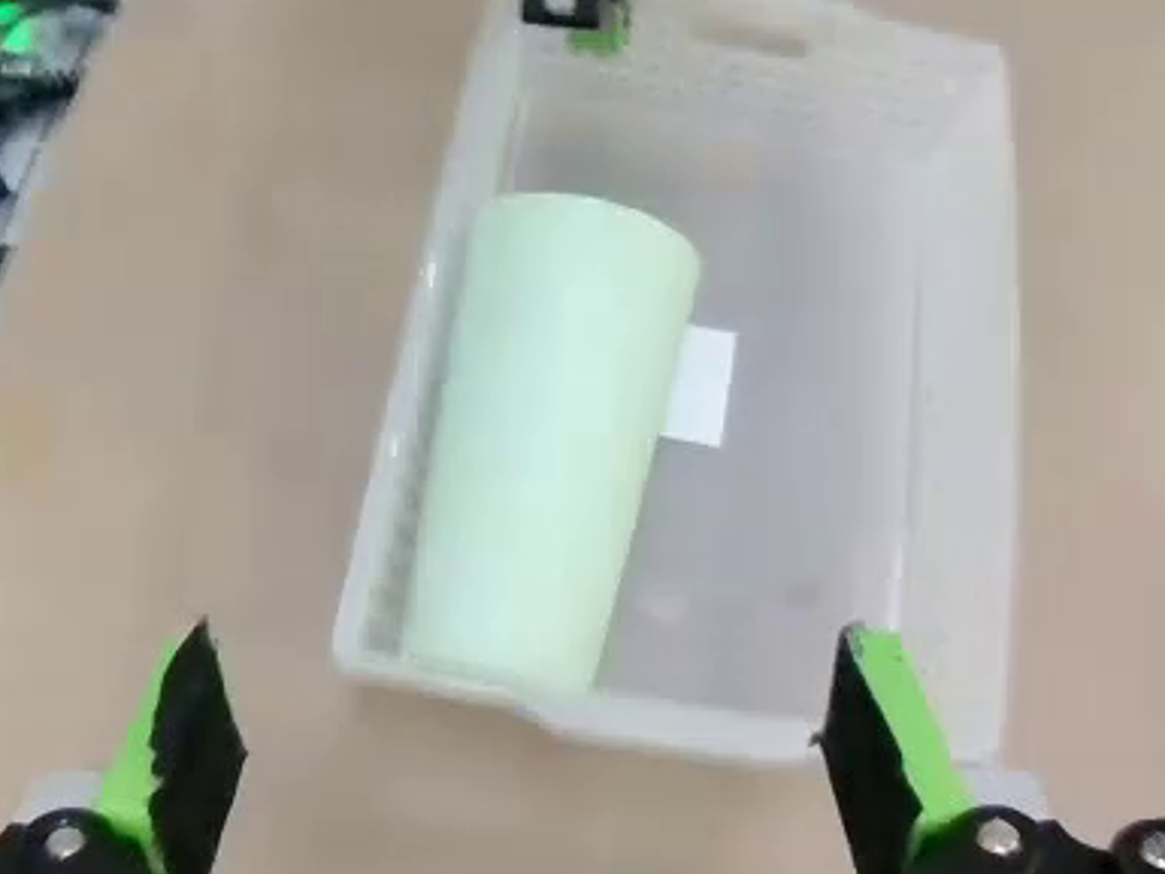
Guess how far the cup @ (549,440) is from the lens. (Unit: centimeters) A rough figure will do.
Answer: 33 cm
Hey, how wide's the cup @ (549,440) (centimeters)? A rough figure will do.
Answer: 7 cm
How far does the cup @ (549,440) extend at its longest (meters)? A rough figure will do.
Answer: 0.15 m
